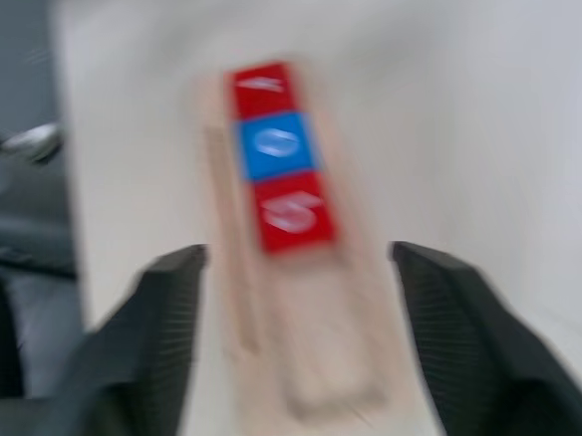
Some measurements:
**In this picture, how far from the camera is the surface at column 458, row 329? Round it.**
3 inches

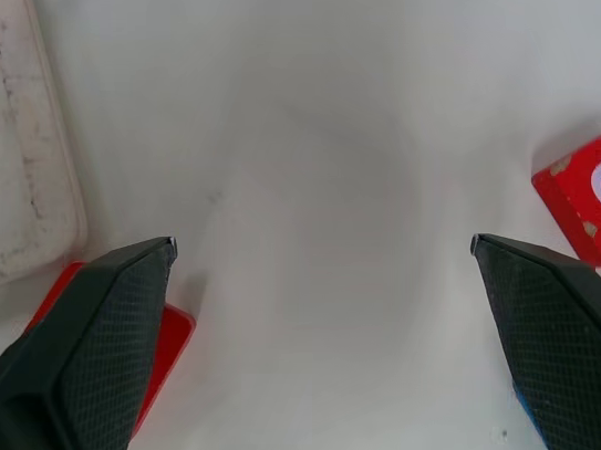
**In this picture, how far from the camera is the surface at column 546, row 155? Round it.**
5 inches

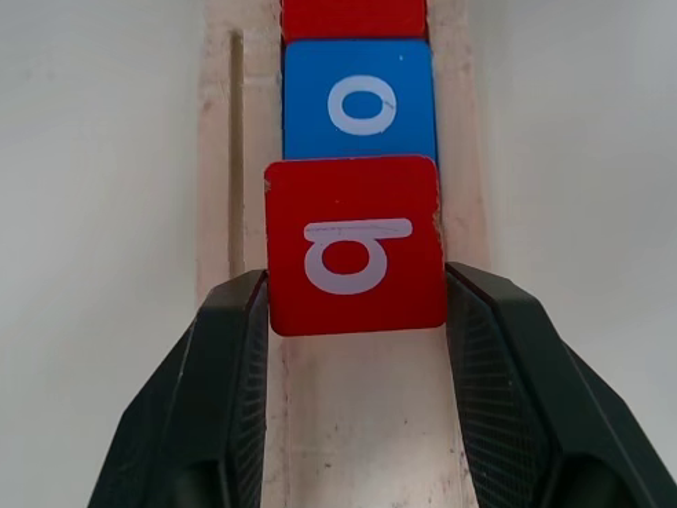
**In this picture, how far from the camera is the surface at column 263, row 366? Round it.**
3 inches

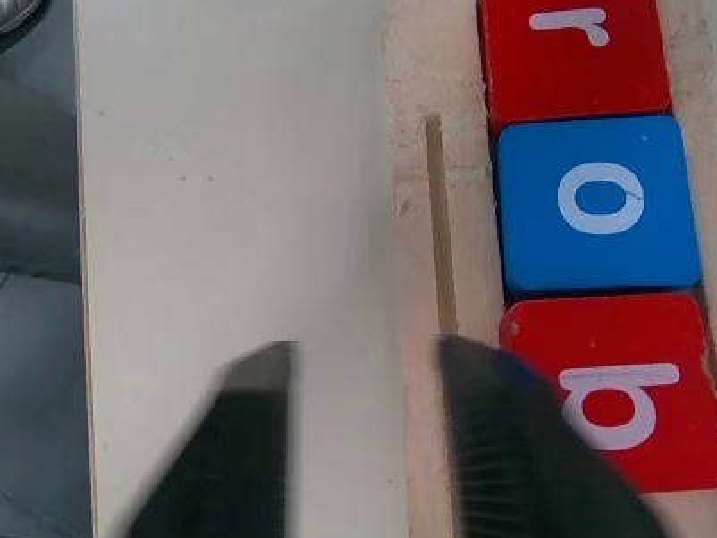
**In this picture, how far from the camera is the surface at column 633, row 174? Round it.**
5 inches

